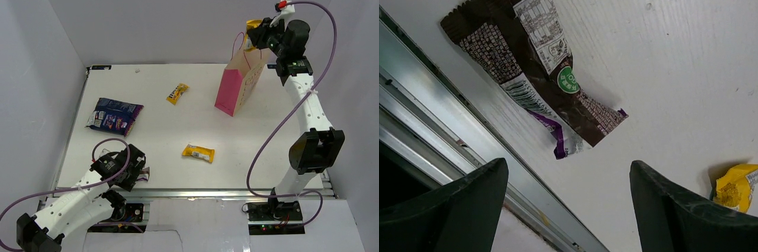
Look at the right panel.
What is the distance that the fingertips are from the metal rail at (x=444, y=132)?
(a) 20.1 centimeters
(b) 9.8 centimeters
b
Exercise: find the lateral displacement from the fingertips to the dark brown wrapped bar at (x=534, y=60).
Left: 1.9 centimeters.
remaining fingertip advance to the dark brown wrapped bar at (x=534, y=60)?
(a) 2.2 centimeters
(b) 1.1 centimeters
(c) 9.4 centimeters
(d) 4.6 centimeters
d
